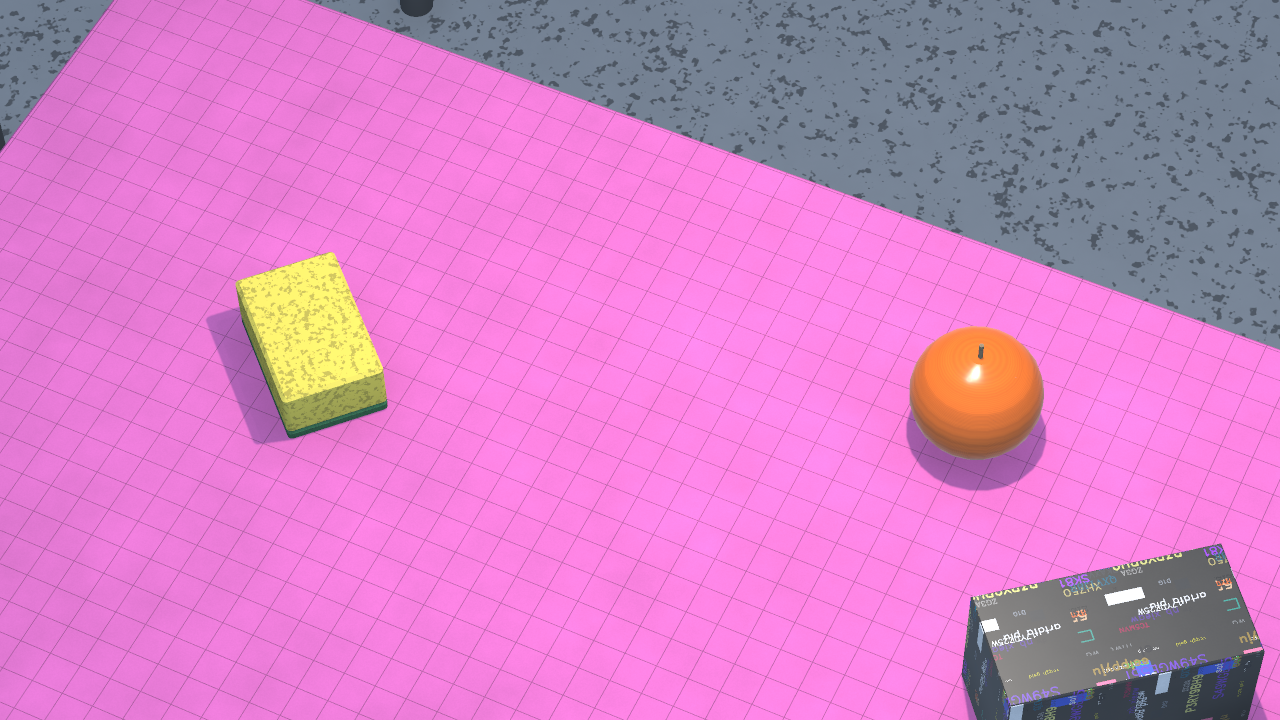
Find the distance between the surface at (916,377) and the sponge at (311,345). 1.0 feet.
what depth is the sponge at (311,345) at 6.1 feet.
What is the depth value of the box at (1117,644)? 5.5 feet.
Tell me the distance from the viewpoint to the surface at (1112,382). 6.1 feet.
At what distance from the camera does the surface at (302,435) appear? 6.1 feet.
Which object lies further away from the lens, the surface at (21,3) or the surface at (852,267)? The surface at (21,3).
